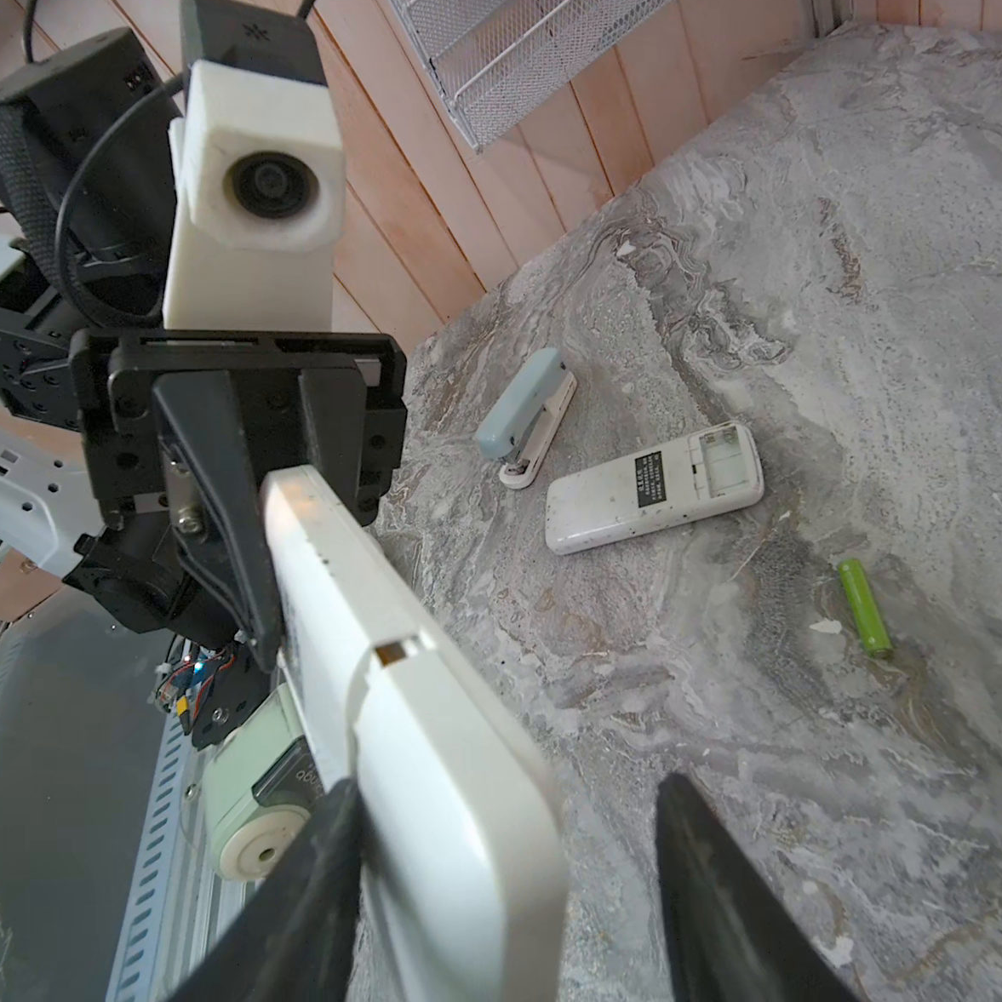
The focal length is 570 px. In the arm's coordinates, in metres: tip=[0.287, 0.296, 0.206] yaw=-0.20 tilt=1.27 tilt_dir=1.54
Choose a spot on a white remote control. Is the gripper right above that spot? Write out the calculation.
White remote control: at (692, 478)
Spot straight below the gripper: (500, 805)
Gap right in the image ≈ 0.030 m
Gap up in the image ≈ 0.200 m
Image right, in the arm's axes = (cos(yaw), sin(yaw)) = (cos(-0.20), sin(-0.20)) = (0.980, -0.199)
Image up, in the arm's axes = (-sin(yaw), cos(yaw)) = (0.199, 0.980)
Move = gap right × image right + gap up × image up = 0.030 × (0.980, -0.199) + 0.200 × (0.199, 0.980) = (0.069, 0.190) m
New position = tip + move = (0.287, 0.296) + (0.069, 0.190) = (0.356, 0.486) m
Distance to move = √(0.069² + 0.190²) = 0.202 m
Lined up (within 0.02 m)? 0.202 ≥ 0.02, so no
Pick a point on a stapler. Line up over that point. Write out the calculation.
Stapler: at (522, 421)
Spot straight below the gripper: (500, 805)
Gap right in the image ≈ -0.069 m (measured parallel to the ground, though from here the point appears right of the landing spot)
Gap up in the image ≈ 0.283 m
Image right, in the arm's axes = (cos(yaw), sin(yaw)) = (cos(-0.20), sin(-0.20)) = (0.980, -0.199)
Image up, in the arm's axes = (-sin(yaw), cos(yaw)) = (0.199, 0.980)
Move = gap right × image right + gap up × image up = -0.069 × (0.980, -0.199) + 0.283 × (0.199, 0.980) = (-0.011, 0.291) m
New position = tip + move = (0.287, 0.296) + (-0.011, 0.291) = (0.276, 0.587) m
Distance to move = √((-0.011)² + 0.291²) = 0.291 m
Already lined up (within 0.02 m)? 0.291 ≥ 0.02, so no
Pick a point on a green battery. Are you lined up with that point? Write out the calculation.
Green battery: at (867, 621)
Spot straight below the gripper: (500, 805)
Gap right in the image ≈ 0.084 m
Gap up in the image ≈ 0.101 m
Image right, in the arm's axes = (cos(yaw), sin(yaw)) = (cos(-0.20), sin(-0.20)) = (0.980, -0.199)
Image up, in the arm's axes = (-sin(yaw), cos(yaw)) = (0.199, 0.980)
Move = gap right × image right + gap up × image up = 0.084 × (0.980, -0.199) + 0.101 × (0.199, 0.980) = (0.102, 0.082) m
New position = tip + move = (0.287, 0.296) + (0.102, 0.082) = (0.389, 0.378) m
Distance to move = √(0.102² + 0.082²) = 0.131 m
Lined up (within 0.02 m)? 0.131 ≥ 0.02, so no
